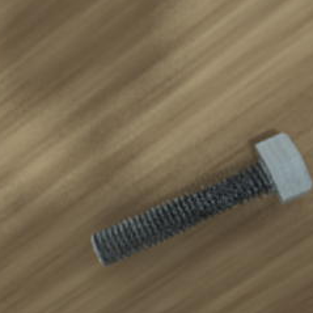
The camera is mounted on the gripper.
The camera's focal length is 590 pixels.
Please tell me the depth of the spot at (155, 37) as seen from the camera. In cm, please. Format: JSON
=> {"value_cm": 15.3}
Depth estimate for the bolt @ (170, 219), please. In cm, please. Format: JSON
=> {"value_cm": 15.4}
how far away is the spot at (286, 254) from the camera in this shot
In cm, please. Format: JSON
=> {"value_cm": 17.1}
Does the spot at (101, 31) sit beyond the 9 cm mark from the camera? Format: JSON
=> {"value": true}
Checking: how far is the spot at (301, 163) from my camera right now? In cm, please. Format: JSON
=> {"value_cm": 14.8}
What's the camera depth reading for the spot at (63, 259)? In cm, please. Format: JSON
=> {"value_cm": 16.8}
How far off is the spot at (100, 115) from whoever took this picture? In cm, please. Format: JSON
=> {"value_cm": 15.7}
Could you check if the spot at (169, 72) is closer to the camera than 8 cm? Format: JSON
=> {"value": false}
